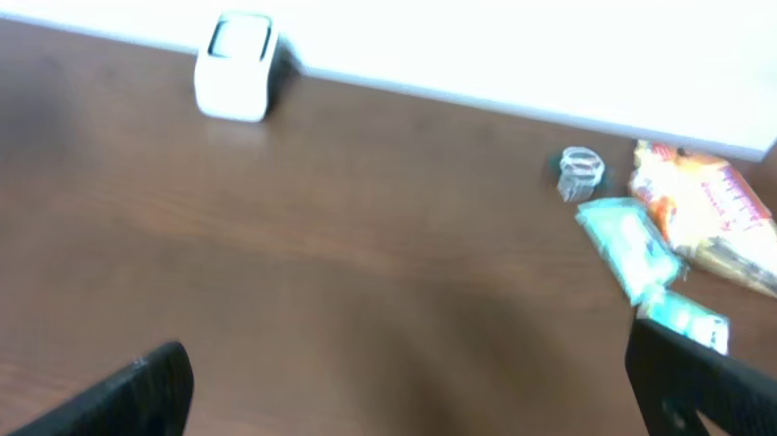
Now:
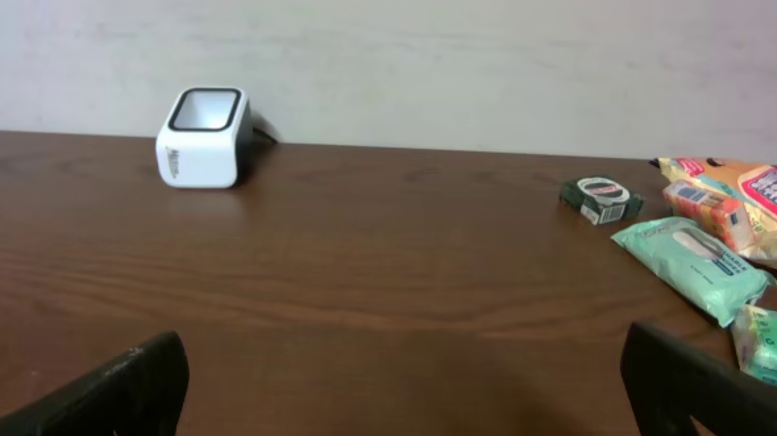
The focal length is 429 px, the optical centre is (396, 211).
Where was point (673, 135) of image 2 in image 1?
[663, 114]
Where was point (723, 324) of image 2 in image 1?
[633, 304]
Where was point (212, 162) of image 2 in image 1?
[245, 96]
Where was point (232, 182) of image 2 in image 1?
[261, 118]
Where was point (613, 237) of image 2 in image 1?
[575, 217]
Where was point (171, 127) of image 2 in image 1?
[210, 52]
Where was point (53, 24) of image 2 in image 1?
out of view
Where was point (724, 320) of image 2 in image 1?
[634, 301]
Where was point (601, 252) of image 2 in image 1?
[562, 223]
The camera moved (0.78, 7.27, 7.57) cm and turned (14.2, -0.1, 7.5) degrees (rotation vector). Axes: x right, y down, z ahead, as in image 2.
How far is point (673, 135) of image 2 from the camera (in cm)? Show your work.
Match in image 1: (663, 114)
Lens distortion: small
Corrected for the turn = (663, 114) rotated by (-14.2, 0.1, -7.5) degrees = (647, 189)
Disparity in y = 189 - 135 = 54 px
Pixels from centre = 189 - 211 = -22 px
Depth = (focal length · move down - pixels from centre · move ahead) / disparity = (429 · 7.27 - (-22) · 7.57) / 54 = (3118.83 - (-166.54)) / 54 = 3285.37 / 54 = 60.8 cm
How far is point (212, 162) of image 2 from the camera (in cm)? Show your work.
Match in image 1: (245, 96)
Lens distortion: small
Corrected for the turn = (245, 96) rotated by (-14.2, 0.1, -7.5) degrees = (244, 225)
Disparity in y = 225 - 162 = 63 px
Pixels from centre = 225 - 211 = 14 px
Depth = (focal length · move down - pixels from centre · move ahead) / disparity = (429 · 7.27 - 14 · 7.57) / 63 = (3118.83 - 105.98) / 63 = 3012.85 / 63 = 47.8 cm
